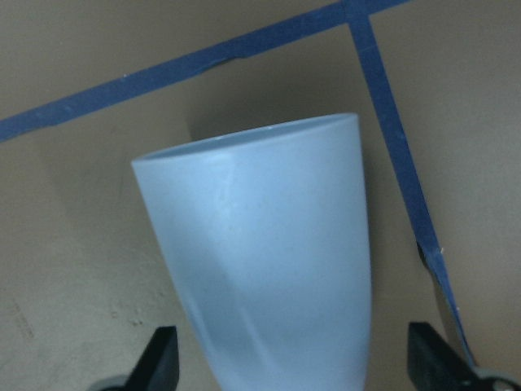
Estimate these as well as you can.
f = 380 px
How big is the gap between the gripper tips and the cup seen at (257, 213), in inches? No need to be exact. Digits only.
3

